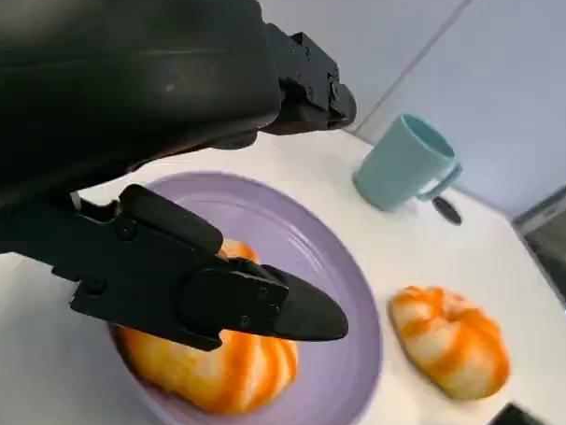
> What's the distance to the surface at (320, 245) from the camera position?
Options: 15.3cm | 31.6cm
31.6cm
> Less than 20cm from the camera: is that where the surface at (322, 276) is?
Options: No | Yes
No
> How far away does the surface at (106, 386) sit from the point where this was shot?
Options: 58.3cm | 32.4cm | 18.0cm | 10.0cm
18.0cm
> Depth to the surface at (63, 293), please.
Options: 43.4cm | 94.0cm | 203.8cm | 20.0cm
20.0cm
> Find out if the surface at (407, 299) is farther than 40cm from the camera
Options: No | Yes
No
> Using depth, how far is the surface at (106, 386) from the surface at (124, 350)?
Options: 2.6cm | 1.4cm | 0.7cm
2.6cm
